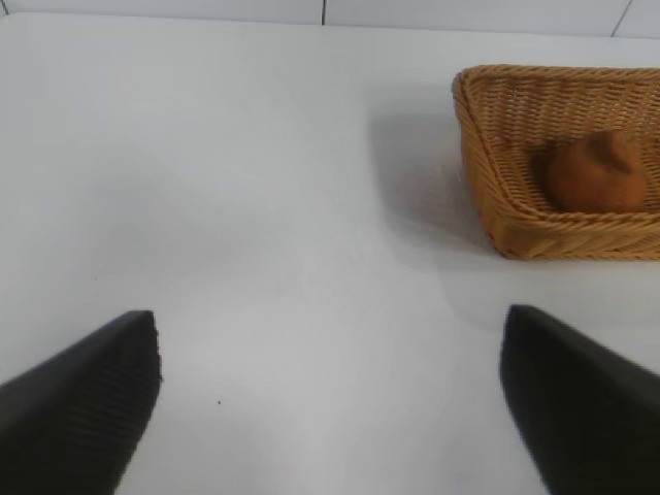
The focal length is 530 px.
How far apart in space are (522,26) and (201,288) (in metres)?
0.57

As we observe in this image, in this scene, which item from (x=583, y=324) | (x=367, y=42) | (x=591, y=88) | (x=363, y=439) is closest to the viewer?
(x=363, y=439)

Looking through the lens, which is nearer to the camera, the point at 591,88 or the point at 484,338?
the point at 484,338

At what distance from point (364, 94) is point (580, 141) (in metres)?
0.23

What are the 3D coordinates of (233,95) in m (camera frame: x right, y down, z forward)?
(-0.112, -0.150, 0.580)

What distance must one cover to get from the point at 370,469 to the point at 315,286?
0.14 meters

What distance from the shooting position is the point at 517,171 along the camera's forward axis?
534 mm

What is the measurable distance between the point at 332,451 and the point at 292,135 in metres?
0.32

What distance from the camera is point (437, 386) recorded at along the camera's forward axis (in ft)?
1.25

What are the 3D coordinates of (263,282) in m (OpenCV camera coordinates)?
(-0.059, 0.039, 0.428)

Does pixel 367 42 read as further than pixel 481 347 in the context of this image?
Yes

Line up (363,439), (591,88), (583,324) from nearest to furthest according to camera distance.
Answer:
(363,439), (583,324), (591,88)

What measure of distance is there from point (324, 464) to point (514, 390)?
25.1cm

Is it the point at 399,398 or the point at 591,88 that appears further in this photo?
the point at 591,88

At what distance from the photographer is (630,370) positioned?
0.292 ft

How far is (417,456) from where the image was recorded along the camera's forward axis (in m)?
0.35

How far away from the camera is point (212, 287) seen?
420 millimetres

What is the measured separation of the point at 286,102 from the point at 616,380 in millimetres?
532

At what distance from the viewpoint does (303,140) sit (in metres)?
0.55

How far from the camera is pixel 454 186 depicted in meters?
0.52

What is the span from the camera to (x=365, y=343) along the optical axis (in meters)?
0.40

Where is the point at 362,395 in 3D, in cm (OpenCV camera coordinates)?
(1.8, 11.3, 37.1)

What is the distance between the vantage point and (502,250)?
452 mm
